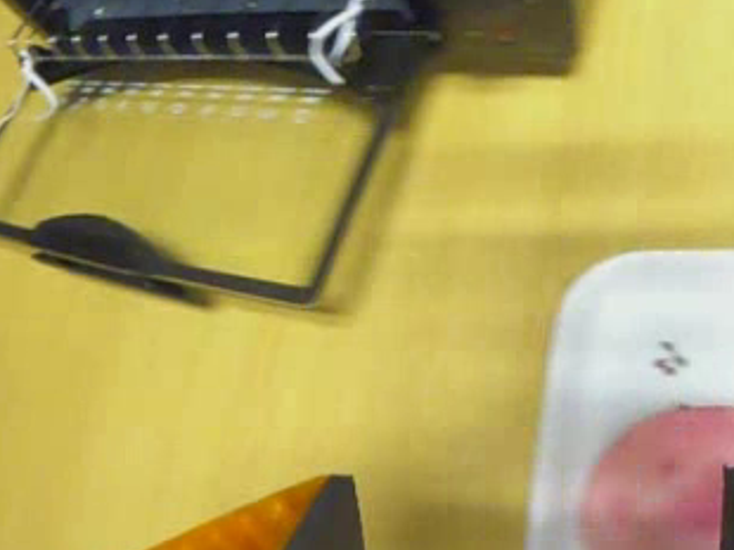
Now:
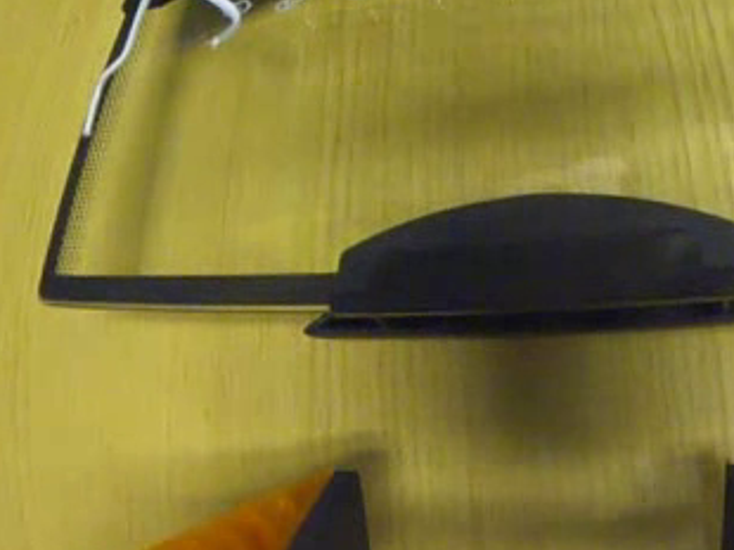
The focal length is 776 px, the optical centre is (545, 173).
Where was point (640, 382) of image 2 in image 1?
[152, 331]
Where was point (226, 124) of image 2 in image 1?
[62, 160]
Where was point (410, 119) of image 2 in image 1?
[124, 178]
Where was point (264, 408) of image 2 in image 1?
[21, 306]
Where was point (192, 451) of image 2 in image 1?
out of view
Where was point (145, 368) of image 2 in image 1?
out of view
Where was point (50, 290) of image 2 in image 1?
out of view
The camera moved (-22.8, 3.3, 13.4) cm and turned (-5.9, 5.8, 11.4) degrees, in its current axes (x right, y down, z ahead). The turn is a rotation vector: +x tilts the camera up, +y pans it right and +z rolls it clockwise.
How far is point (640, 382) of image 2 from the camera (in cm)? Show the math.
Same point in image 1: (152, 331)
Lens distortion: too large to triangulate
Estimated depth ≈ 18.7 cm
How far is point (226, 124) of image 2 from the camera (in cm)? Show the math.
Same point in image 1: (62, 160)
Lens distortion: too large to triangulate
Estimated depth ≈ 23.7 cm
